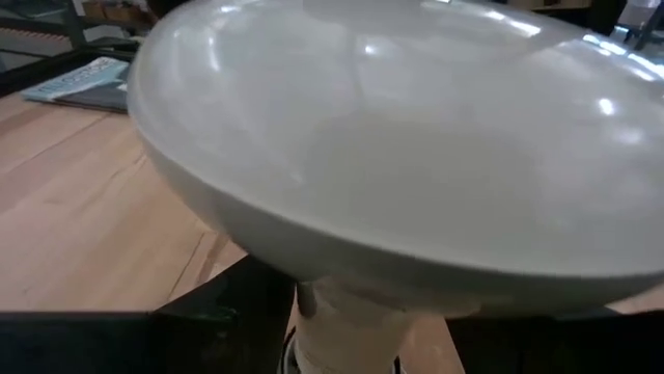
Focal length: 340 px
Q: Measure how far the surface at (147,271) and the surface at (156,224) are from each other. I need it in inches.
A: 1.9 inches
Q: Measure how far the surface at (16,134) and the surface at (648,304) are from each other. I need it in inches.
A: 23.4 inches
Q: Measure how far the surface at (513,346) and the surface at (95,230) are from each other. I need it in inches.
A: 11.4 inches
